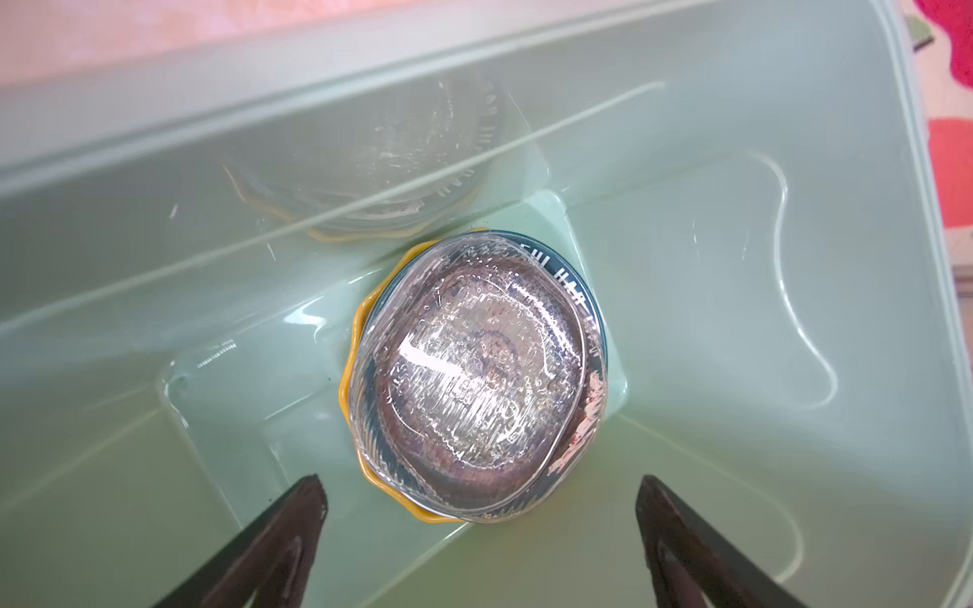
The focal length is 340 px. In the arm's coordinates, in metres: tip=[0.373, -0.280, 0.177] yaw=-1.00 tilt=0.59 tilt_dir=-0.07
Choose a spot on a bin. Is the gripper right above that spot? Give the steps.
Bin: pixel (704, 148)
Going straight down, the gripper lands at: (400, 383)
Gap right in the image ~ 0.148 m
Gap up in the image ~ 0.125 m
Image right, in the arm's axes = (cos(yaw), sin(yaw)) = (cos(-1.00), sin(-1.00)) = (0.540, -0.841)
Image up, in the arm's axes = (-sin(yaw), cos(yaw)) = (0.841, 0.540)
Move = gap right * image right + gap up * image up = 0.148 * (0.540, -0.841) + 0.125 * (0.841, 0.540) = (0.185, -0.057) m
New position = tip + move = (0.373, -0.280) + (0.185, -0.057) = (0.558, -0.337) m
Length of the move = sqrt(0.185**2 + (-0.057)**2) = 0.194 m
Lined up (within 0.02 m)? 0.194 >= 0.02, so no
